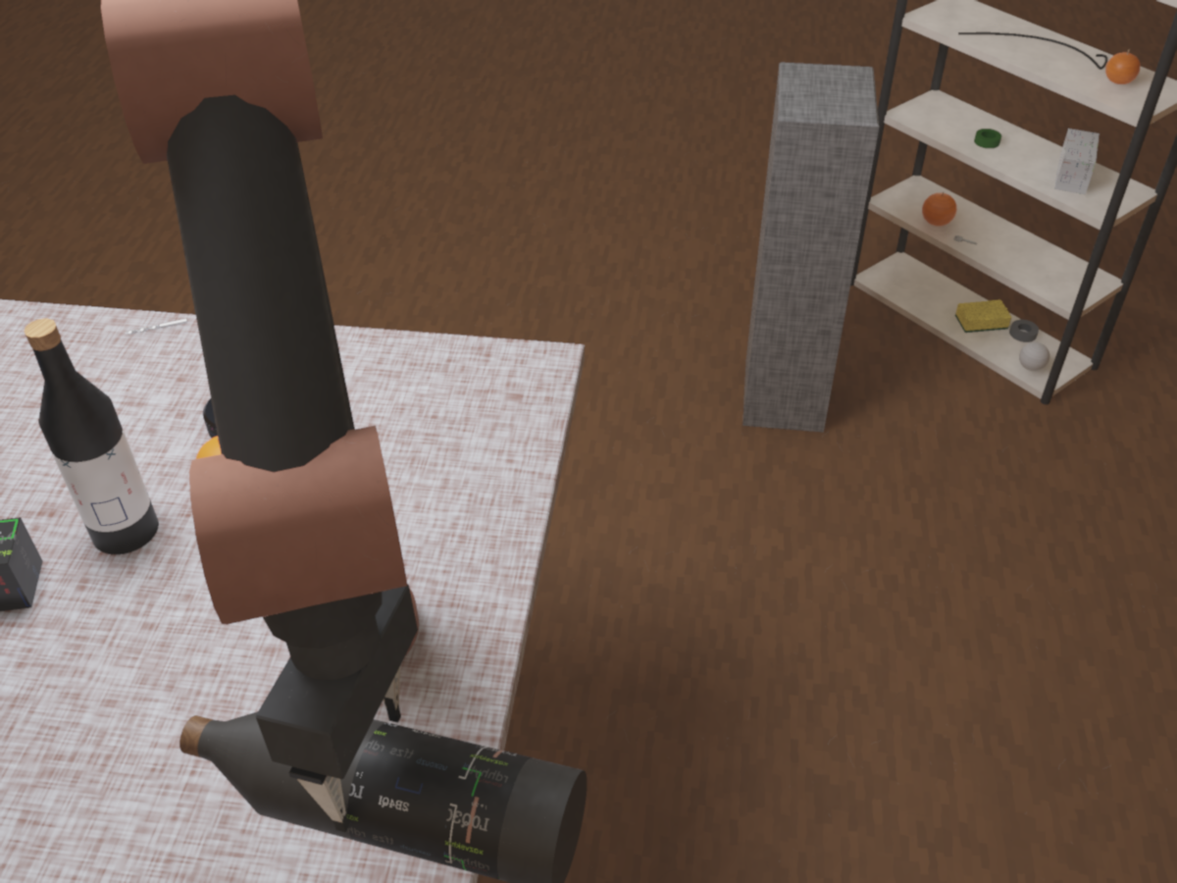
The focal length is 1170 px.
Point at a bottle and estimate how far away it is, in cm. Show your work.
Position in the image: (419, 797)
Edge pixels: (180, 736), (579, 834)
Span in the image = sqrt((579 - 180)**2 + (834 - 736)**2) = 411 px
Actual span ~ 31.7 cm
Depth = focal length * actual span / span in the image = 1170 * 31.7 / 411 = 90.2 cm
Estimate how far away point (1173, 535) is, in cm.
236.6
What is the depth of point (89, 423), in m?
1.218
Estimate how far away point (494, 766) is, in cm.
84.0
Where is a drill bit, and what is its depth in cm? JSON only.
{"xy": [158, 326], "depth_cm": 163.9}
